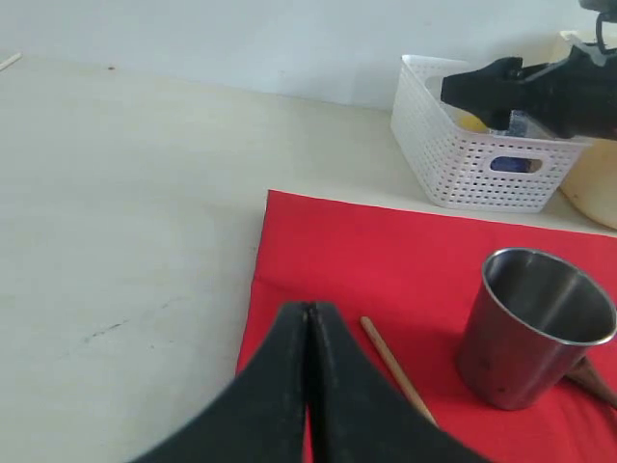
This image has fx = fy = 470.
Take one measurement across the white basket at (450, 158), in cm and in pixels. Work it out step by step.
Real span ≈ 21.3 cm
Edges: (396, 96), (549, 198)
Span in the image = sqrt((549 - 396)^2 + (198 - 96)^2) = 184 px
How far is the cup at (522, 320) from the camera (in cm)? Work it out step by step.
Real span ≈ 10.1 cm
Edges: (459, 372), (582, 271)
Span in the image = sqrt((582 - 459)^2 + (372 - 271)^2) = 159 px
Depth = focal length * real span / span in the image = 470 * 10.1 / 159 = 29.9 cm
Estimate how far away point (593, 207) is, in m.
0.505
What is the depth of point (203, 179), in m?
0.469
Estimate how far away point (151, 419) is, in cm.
27.0
